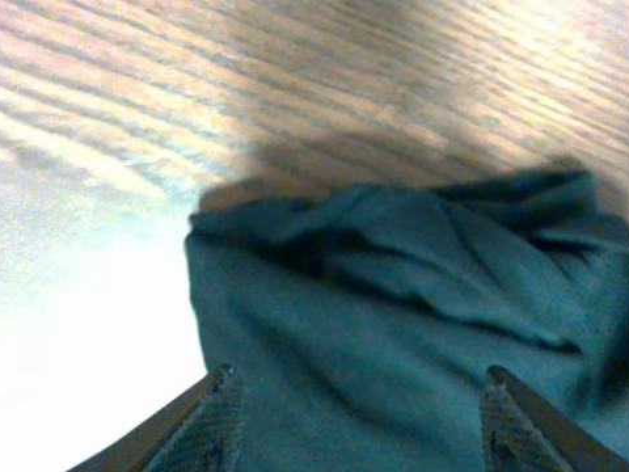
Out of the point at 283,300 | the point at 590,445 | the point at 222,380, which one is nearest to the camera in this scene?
the point at 590,445

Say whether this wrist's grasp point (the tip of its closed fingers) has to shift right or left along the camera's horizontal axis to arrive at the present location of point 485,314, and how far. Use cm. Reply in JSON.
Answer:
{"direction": "right", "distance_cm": 6.8}

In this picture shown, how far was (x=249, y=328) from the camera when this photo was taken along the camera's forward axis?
0.181m

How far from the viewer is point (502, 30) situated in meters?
0.204

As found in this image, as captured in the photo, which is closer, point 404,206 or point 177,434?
point 177,434

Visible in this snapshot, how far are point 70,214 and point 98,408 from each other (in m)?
0.090

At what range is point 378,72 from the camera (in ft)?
0.657

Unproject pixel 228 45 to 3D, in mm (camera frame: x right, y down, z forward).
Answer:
(-37, -84, 192)

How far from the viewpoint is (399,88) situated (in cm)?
20.2

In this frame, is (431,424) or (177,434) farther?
(431,424)

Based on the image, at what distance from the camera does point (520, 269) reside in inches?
7.13

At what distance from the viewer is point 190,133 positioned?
0.195m

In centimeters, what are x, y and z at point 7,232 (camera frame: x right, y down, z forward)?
(-12.9, -0.1, 19.2)

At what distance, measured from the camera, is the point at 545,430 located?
0.062 meters

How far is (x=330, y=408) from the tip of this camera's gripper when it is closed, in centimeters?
9.8

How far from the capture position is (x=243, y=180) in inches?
7.86

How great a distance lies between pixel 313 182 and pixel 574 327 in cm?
14.0

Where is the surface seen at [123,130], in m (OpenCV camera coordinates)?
(-0.082, -0.045, 0.191)

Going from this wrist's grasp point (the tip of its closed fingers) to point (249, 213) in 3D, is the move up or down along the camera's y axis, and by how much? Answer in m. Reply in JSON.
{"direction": "up", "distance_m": 0.044}

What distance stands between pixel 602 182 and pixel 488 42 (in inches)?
3.96

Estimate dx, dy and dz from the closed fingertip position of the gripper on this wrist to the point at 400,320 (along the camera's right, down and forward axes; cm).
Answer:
(2.9, 0.3, 8.6)

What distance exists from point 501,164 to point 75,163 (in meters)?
0.200

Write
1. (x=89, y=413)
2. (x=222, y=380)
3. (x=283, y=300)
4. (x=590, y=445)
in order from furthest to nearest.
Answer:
(x=89, y=413)
(x=283, y=300)
(x=222, y=380)
(x=590, y=445)

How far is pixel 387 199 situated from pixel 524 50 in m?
0.110

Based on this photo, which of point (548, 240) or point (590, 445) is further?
point (548, 240)

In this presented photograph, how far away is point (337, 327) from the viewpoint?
180 millimetres

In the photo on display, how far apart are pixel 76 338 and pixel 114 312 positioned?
0.065 ft
